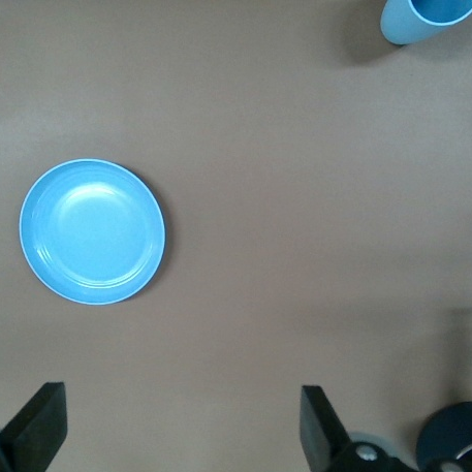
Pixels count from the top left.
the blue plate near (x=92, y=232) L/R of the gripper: left
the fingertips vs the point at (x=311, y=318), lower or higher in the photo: lower
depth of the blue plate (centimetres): 55.8
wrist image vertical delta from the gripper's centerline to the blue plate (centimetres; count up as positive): 3.7
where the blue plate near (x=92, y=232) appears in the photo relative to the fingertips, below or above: above
